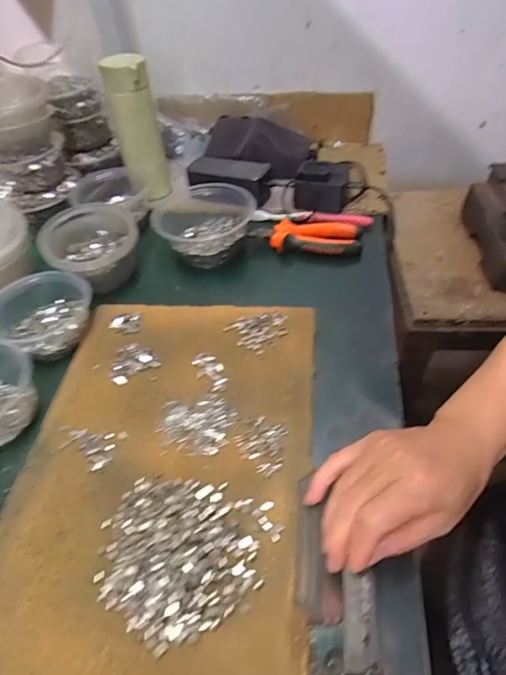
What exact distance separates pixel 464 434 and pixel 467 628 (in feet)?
0.47

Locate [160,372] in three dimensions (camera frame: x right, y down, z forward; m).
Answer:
(-0.099, 0.037, 0.457)

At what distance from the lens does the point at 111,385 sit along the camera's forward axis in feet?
1.48

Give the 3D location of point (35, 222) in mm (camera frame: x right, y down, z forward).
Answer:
(-315, -166, 617)

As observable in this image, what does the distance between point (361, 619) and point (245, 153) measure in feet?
2.09

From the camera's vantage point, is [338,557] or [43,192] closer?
[338,557]

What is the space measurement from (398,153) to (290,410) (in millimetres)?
591

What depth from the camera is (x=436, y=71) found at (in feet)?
1.94

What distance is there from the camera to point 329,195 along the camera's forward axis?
24.46 inches

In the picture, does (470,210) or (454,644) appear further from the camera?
(470,210)

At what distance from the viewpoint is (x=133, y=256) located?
54.6cm

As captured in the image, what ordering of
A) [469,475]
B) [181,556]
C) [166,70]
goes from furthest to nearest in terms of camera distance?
[166,70]
[181,556]
[469,475]

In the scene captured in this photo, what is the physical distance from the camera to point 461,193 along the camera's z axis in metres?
0.66

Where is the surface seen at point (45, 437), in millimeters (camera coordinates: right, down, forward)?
(-202, 97, 414)

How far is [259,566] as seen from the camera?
1.059 feet

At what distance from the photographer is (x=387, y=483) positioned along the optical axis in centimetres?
28.7

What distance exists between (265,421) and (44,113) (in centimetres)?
52.5

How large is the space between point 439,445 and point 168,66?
2.528 ft

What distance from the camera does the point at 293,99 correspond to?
0.73m

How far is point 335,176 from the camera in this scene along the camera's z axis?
1.993ft

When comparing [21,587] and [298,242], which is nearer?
[21,587]

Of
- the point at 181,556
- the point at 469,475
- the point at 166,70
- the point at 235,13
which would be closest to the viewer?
the point at 469,475

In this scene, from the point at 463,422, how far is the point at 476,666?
0.559ft
